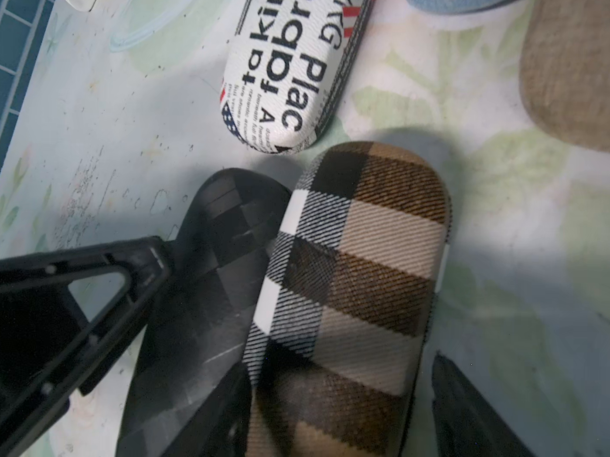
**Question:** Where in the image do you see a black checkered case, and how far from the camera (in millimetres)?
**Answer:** <207, 287>, 125 millimeters

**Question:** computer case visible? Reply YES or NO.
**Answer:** NO

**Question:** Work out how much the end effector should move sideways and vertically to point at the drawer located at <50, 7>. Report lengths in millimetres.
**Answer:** This photo doesn't show any drawer.

